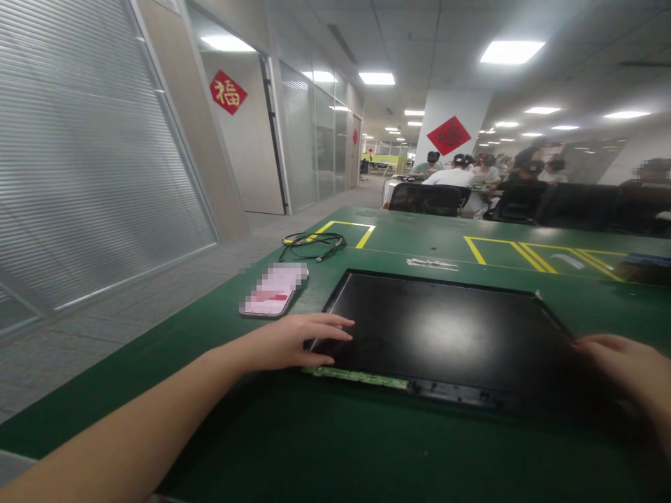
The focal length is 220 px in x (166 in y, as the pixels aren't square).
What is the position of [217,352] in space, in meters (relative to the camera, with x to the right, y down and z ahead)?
(-0.124, 0.144, 0.262)

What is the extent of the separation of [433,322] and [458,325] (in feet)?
0.512

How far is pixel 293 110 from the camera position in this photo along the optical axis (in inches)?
97.94

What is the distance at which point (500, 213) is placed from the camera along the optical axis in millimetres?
2180

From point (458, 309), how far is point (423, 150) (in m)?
4.232

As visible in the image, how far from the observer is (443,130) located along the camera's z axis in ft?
12.530

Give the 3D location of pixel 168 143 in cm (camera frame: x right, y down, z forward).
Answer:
(-102.9, -90.3, 159.4)

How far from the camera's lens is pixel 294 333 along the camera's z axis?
0.275 metres

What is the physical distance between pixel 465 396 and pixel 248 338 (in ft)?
0.927

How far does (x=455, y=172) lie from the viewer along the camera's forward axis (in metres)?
2.159

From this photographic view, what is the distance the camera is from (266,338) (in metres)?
0.272

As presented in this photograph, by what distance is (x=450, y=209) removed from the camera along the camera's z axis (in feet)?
4.532

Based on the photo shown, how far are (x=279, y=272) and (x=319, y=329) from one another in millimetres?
214

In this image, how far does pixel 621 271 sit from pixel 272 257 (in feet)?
3.388

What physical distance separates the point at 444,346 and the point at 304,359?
1.410 m

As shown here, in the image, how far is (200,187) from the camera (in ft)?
6.117

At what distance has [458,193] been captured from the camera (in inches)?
51.28

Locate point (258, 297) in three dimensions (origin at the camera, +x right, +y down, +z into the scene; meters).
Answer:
(-0.137, 0.111, 0.432)
